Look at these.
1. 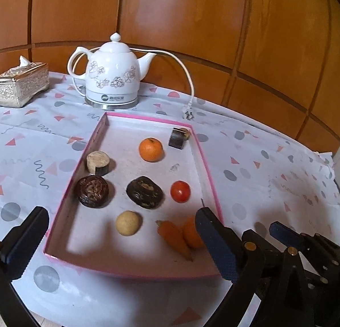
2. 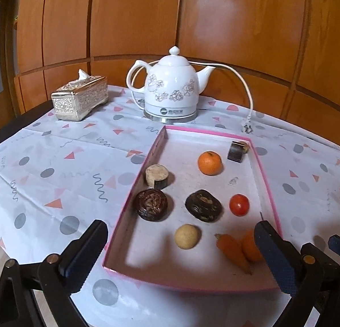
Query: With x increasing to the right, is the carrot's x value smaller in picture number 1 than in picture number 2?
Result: yes
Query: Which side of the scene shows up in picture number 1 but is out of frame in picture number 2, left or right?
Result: right
